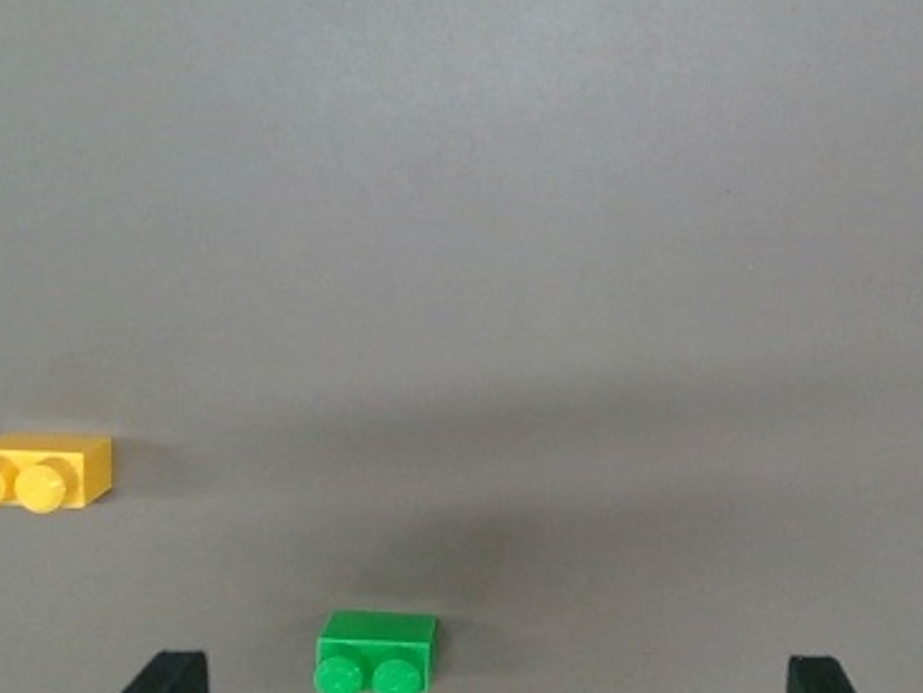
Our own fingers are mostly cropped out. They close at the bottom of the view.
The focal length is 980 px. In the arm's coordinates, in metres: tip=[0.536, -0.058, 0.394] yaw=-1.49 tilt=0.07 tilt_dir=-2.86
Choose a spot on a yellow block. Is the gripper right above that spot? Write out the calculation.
Yellow block: at (46, 474)
Going straight down, the gripper lands at: (536, 307)
Offset right in the picture: about -0.260 m
Offset up in the picture: about -0.076 m
Picture right, in the arm's axes = (cos(yaw), sin(yaw)) = (cos(-1.49), sin(-1.49)) = (0.081, -0.997)
Picture up, in the arm's axes = (-sin(yaw), cos(yaw)) = (0.997, 0.081)
Move = offset right * picture right + offset up * picture up = -0.260 * (0.081, -0.997) + (-0.076) * (0.997, 0.081) = (-0.097, 0.253) m
Target = tip + move = (0.536, -0.058) + (-0.097, 0.253) = (0.439, 0.195) m
Length of the move = sqrt((-0.097)^2 + 0.253^2) = 0.271 m
Lined up (within 0.02 m)? 0.271 >= 0.02, so no
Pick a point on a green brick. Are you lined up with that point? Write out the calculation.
Green brick: at (367, 651)
Going straight down, the gripper lands at: (536, 307)
Offset right in the picture: about -0.097 m
Offset up in the picture: about -0.184 m
Picture right, in the arm's axes = (cos(yaw), sin(yaw)) = (cos(-1.49), sin(-1.49)) = (0.081, -0.997)
Picture up, in the arm's axes = (-sin(yaw), cos(yaw)) = (0.997, 0.081)
Move = offset right * picture right + offset up * picture up = -0.097 * (0.081, -0.997) + (-0.184) * (0.997, 0.081) = (-0.191, 0.082) m
Target = tip + move = (0.536, -0.058) + (-0.191, 0.082) = (0.345, 0.024) m
Length of the move = sqrt((-0.191)^2 + 0.082^2) = 0.208 m
Lined up (within 0.02 m)? 0.208 >= 0.02, so no
